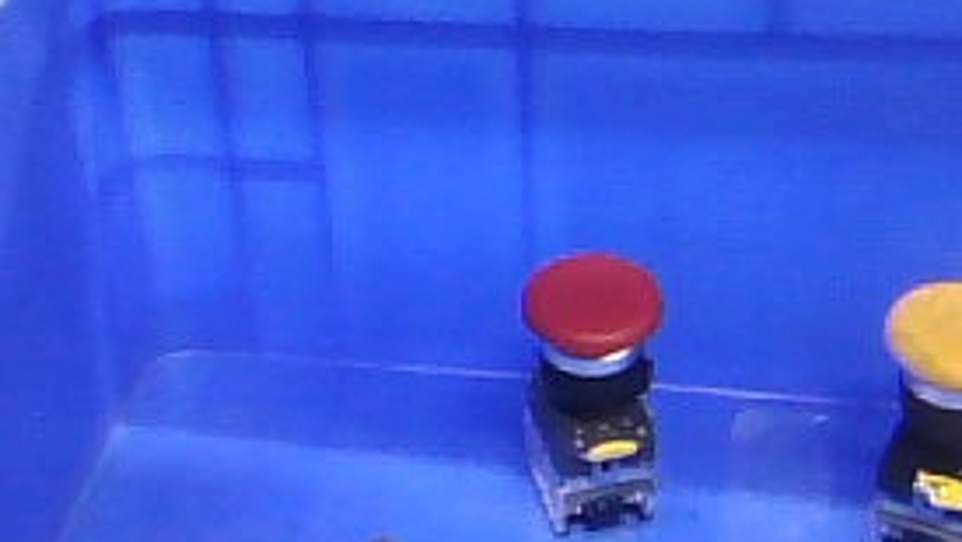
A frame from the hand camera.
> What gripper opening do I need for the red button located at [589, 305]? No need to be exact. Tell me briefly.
Looks like 4 cm.
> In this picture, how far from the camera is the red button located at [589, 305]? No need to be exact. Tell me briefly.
Close to 47 cm.
